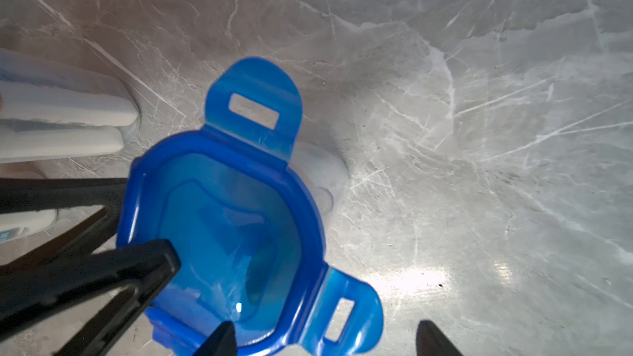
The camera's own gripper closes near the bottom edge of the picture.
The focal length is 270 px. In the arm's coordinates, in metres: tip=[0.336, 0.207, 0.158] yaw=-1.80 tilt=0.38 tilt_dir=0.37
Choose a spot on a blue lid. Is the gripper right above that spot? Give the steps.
Blue lid: at (217, 195)
Going straight down, the gripper lands at: (334, 314)
Offset right in the image ≈ -0.042 m
Offset up in the image ≈ 0.045 m
Image right, in the arm's axes = (cos(yaw), sin(yaw)) = (cos(-1.80), sin(-1.80)) = (-0.227, -0.974)
Image up, in the arm's axes = (-sin(yaw), cos(yaw)) = (0.974, -0.227)
Move = offset right × image right + offset up × image up = -0.042 × (-0.227, -0.974) + 0.045 × (0.974, -0.227) = (0.053, 0.031) m
Goal = tip + move = (0.336, 0.207) + (0.053, 0.031) = (0.389, 0.238) m
Distance to move = √(0.053² + 0.031²) = 0.061 m
Lined up (within 0.02 m)? 0.061 ≥ 0.02, so no
